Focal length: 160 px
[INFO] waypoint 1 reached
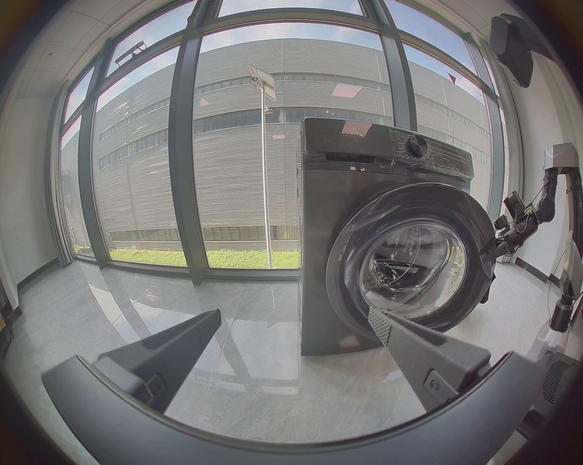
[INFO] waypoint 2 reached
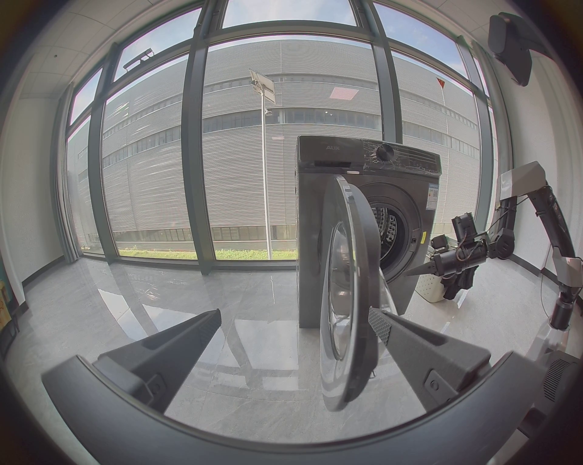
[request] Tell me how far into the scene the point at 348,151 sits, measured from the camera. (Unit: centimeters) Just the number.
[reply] 44.3
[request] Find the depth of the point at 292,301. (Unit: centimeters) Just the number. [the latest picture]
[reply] 89.5
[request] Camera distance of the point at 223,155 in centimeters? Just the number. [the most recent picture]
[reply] 103.3
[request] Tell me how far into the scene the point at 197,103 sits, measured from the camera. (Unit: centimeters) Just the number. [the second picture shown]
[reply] 84.2
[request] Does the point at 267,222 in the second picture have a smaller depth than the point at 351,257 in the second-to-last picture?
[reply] No.
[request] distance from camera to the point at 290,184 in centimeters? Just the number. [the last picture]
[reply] 109.8
